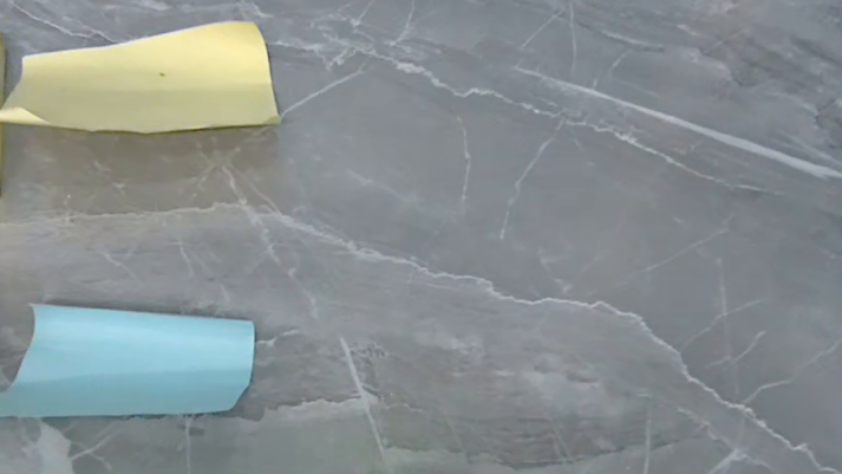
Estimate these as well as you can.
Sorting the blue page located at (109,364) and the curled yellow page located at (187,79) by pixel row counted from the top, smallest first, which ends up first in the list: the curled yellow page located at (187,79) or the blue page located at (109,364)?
the curled yellow page

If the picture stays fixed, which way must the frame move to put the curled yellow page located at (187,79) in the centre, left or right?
left

